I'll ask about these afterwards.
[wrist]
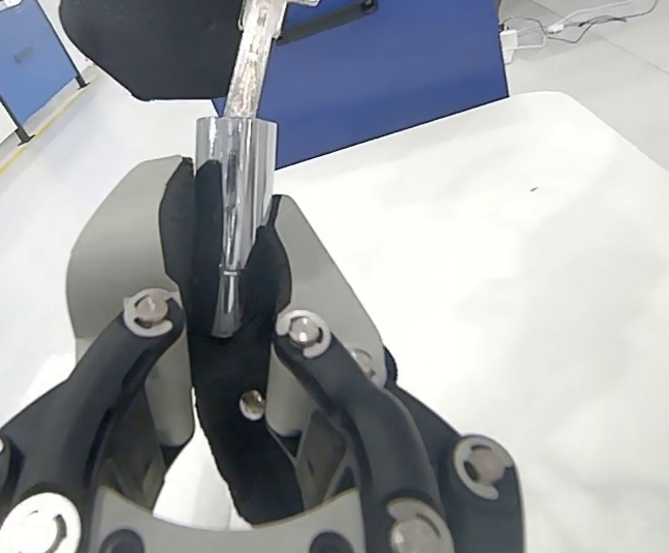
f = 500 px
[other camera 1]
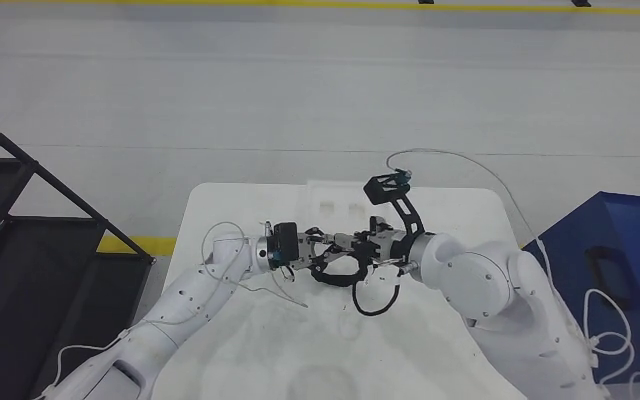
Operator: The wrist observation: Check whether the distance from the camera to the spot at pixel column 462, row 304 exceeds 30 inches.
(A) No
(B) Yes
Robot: A
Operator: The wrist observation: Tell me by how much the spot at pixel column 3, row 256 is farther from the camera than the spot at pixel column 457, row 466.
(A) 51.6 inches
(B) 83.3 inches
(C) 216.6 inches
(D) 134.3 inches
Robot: B
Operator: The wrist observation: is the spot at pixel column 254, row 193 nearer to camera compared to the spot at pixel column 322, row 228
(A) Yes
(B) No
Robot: A
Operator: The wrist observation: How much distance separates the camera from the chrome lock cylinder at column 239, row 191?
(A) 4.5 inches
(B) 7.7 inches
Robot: A
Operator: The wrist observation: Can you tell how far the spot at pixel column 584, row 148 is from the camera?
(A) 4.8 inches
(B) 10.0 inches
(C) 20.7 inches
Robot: C
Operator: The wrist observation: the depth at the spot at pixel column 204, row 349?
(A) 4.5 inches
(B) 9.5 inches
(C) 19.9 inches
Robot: A
